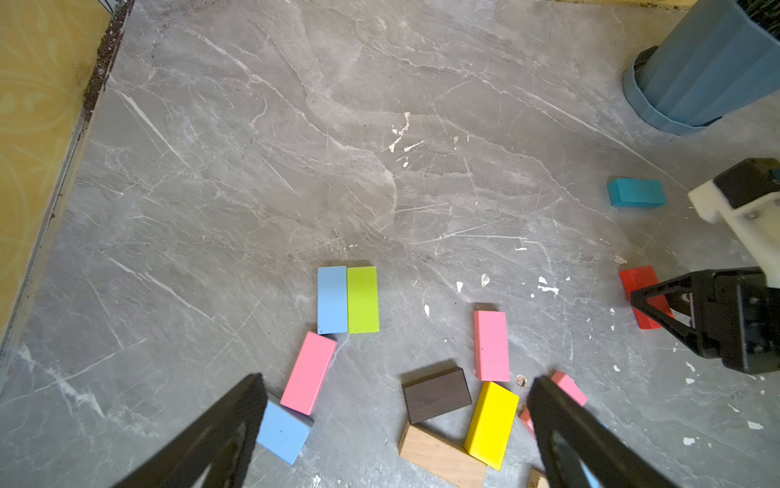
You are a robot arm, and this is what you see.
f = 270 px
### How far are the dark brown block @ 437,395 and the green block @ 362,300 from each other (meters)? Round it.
About 0.11 meters

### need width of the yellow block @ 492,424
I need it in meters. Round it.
About 0.04 meters

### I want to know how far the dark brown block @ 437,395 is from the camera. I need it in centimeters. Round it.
About 25 centimeters

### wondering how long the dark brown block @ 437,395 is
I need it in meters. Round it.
About 0.06 meters

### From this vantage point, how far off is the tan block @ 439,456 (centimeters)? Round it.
About 24 centimeters

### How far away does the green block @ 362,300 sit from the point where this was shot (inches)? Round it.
About 11 inches

